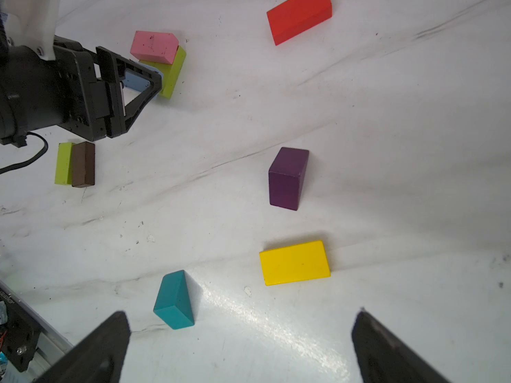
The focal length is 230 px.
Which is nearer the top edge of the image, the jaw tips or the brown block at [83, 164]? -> the brown block at [83, 164]
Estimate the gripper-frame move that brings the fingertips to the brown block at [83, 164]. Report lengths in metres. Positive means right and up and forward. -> -0.222, -0.029, 0.256
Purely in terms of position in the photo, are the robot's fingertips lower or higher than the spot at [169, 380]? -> higher
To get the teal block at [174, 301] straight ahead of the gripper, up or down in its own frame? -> down
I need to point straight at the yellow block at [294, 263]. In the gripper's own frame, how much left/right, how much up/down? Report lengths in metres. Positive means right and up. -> 0.053, -0.061
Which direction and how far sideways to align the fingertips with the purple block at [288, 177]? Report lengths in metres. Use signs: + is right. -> 0.046
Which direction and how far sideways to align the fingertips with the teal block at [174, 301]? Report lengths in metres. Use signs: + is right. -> -0.065
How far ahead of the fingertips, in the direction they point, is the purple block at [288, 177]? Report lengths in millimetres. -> 129
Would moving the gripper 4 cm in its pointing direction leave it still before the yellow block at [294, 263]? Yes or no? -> yes
